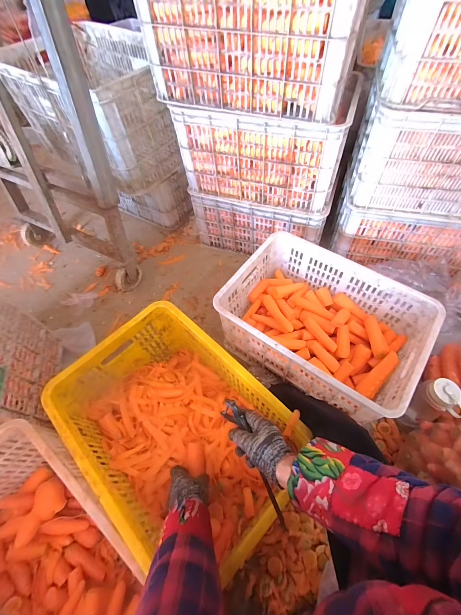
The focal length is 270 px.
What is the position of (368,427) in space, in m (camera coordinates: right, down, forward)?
(0.417, 0.360, 0.775)

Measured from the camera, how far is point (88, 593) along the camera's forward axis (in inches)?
22.25

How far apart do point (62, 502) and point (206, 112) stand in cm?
108.9

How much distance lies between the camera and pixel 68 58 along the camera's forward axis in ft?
2.08

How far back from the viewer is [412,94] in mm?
604

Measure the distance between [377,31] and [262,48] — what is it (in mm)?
908

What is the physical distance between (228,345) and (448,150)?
2.677 feet

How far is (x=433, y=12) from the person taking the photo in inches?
19.88

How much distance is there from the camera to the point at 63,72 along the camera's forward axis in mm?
641

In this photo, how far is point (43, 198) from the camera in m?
0.96

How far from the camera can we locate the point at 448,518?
25.3 cm

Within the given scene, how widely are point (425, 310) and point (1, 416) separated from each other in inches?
42.87

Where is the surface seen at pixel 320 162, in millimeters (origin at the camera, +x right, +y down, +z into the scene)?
(257, -408, 761)

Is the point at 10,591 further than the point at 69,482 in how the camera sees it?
Yes

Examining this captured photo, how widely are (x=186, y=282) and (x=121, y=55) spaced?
912mm

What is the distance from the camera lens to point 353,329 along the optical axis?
0.85m

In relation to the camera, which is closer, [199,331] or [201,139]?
[199,331]

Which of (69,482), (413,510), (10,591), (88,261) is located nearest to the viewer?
(413,510)

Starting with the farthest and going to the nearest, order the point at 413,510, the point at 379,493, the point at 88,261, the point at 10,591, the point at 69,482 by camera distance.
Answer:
1. the point at 88,261
2. the point at 10,591
3. the point at 69,482
4. the point at 379,493
5. the point at 413,510

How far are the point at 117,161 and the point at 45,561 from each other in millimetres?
1114

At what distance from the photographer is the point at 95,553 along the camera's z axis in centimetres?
64.7

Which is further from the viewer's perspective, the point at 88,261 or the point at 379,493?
the point at 88,261

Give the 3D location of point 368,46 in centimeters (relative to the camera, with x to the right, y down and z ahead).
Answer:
(53.0, -99.4, 103.8)
